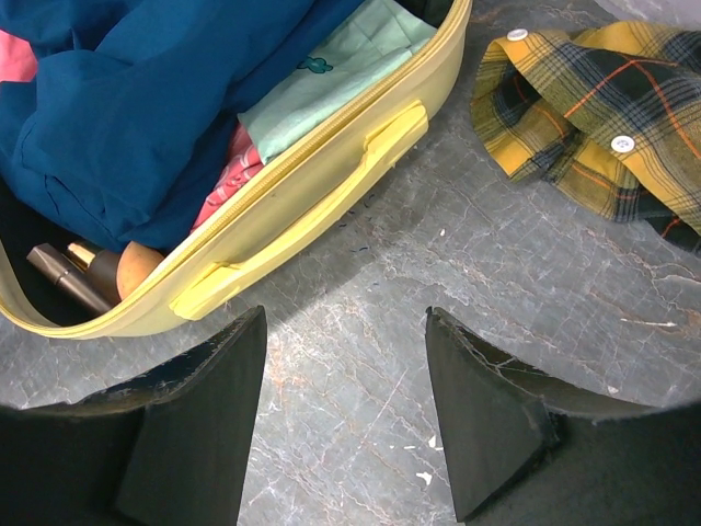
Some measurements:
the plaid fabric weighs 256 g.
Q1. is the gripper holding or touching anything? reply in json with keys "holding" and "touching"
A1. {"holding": null, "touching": null}

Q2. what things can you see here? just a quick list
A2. yellow suitcase, folded clothes, plaid shirt, small cylindrical items, gripper fingers

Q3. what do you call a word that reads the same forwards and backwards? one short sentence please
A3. a word like that is called a palindrome.

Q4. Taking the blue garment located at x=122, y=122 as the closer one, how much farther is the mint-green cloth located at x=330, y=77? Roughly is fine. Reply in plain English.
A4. Close to 0.07 meters.

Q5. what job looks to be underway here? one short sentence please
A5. it looks like clothes are being packed into or unpacked from a suitcase.

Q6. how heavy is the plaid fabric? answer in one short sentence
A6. the plaid fabric weighs 256 g.

